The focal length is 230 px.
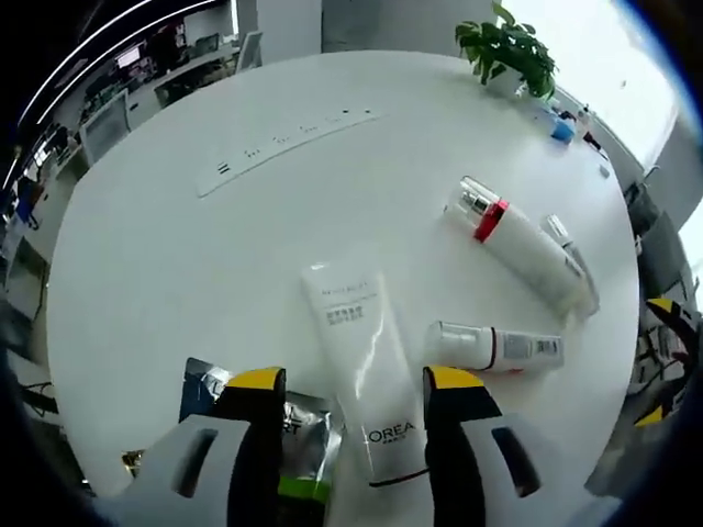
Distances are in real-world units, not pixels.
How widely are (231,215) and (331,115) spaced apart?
8.59 inches

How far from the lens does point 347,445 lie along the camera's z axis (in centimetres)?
11.7

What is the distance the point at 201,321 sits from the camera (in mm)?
150

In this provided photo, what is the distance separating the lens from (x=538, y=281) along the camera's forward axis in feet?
0.535

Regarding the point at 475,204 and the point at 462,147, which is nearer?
the point at 475,204

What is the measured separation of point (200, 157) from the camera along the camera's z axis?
0.249m

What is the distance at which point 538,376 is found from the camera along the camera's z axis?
5.38 inches

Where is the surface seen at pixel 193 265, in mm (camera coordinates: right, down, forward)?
(-146, 2, 172)

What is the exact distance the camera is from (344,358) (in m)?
0.140

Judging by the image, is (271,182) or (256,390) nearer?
(256,390)

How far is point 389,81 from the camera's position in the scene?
1.345 feet

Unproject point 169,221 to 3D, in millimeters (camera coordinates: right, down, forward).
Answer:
(-208, -47, 195)

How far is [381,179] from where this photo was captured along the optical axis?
22.9 centimetres

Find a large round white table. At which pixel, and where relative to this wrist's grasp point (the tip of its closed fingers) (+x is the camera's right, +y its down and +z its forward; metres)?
[165,243], offset (-0.196, -0.071, 0.057)

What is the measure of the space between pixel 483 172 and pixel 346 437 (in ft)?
1.042

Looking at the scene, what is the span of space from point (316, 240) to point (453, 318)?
0.410 ft

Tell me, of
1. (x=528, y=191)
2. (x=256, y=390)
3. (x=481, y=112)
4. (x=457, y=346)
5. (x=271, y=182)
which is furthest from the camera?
(x=481, y=112)

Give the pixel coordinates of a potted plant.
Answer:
(506, 48)

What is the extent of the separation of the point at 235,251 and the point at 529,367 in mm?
253
